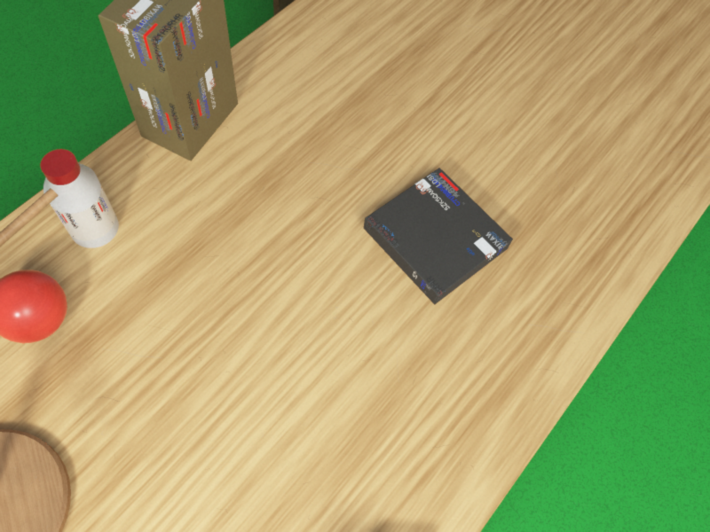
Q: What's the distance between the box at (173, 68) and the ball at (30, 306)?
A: 25 centimeters.
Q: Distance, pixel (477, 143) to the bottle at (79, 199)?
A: 43 centimeters.
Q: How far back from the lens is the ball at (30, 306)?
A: 58 centimeters.
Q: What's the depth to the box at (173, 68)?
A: 61 centimeters.
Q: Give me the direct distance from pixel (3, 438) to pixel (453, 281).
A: 43 centimeters.
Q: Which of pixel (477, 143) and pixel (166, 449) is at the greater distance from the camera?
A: Pixel (477, 143).
